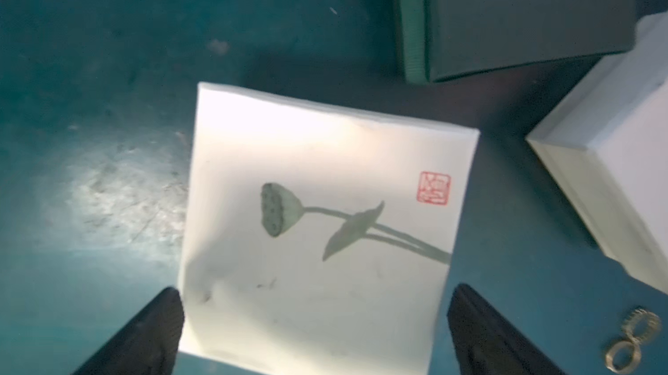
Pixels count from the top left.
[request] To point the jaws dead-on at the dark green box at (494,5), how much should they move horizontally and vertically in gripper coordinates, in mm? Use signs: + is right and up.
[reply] 65, 81
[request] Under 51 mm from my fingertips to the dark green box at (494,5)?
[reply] No.
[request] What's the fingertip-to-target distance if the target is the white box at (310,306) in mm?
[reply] 2
